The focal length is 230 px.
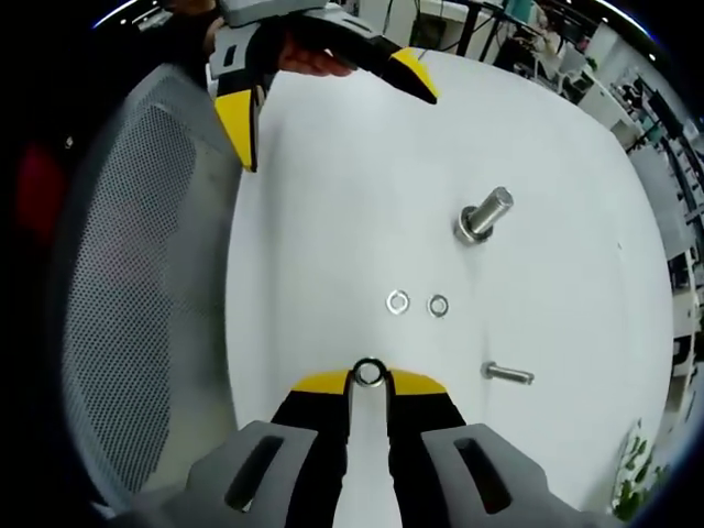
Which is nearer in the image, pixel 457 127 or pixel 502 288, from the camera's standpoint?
pixel 502 288

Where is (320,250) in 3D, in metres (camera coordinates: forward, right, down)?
(0.196, -0.033, -0.016)

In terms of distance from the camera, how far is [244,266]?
191 millimetres

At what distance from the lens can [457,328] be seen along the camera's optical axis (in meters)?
0.181

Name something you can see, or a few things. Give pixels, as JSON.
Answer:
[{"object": "washer", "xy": [369, 375]}]

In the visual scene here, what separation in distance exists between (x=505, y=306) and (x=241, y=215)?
0.268 meters

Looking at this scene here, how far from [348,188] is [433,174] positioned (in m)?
0.091

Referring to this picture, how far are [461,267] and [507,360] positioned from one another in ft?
0.325

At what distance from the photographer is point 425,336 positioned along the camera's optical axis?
17.9cm

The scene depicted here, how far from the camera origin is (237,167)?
236 millimetres

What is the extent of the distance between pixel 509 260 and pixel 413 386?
0.177 m

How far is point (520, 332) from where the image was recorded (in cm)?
17.9

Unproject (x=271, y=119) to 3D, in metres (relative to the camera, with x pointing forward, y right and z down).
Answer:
(0.243, -0.116, -0.196)

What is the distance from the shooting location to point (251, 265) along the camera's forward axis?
0.192m

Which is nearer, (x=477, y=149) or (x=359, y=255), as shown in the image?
(x=359, y=255)

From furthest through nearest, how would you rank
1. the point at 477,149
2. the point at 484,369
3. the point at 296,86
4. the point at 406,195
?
the point at 296,86 > the point at 477,149 > the point at 406,195 > the point at 484,369

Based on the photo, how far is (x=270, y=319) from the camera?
180 mm

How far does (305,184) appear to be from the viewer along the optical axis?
0.700 ft
